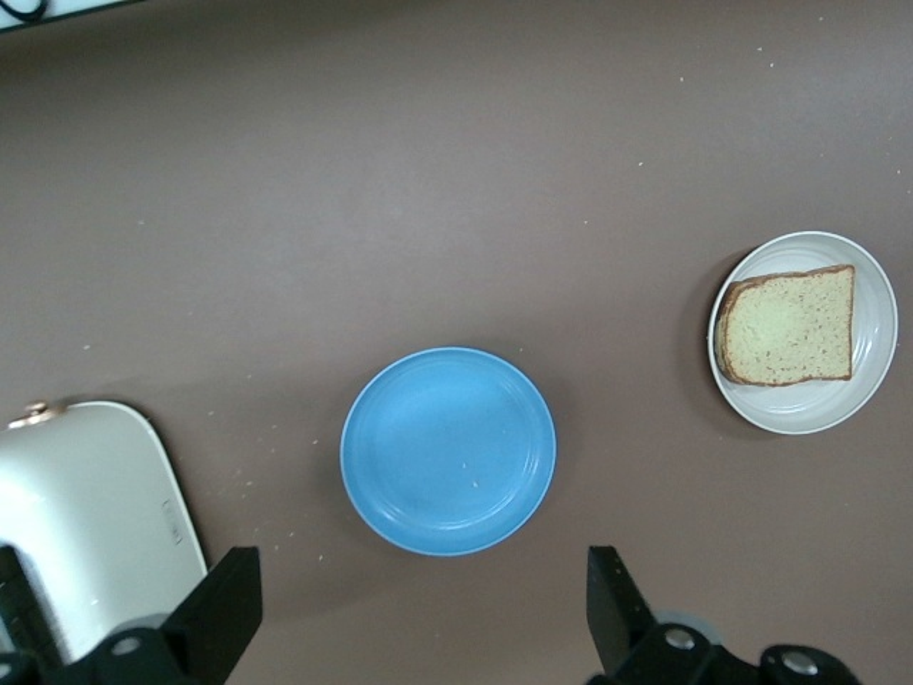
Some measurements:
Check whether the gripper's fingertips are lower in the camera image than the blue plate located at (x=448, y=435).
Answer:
Yes.
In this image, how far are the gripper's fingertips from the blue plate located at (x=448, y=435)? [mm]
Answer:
I estimate 358 mm.
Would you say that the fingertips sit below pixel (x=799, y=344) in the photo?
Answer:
Yes.
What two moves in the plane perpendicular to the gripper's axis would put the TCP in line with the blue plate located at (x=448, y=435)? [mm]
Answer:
Move 2 mm left and 52 mm down.
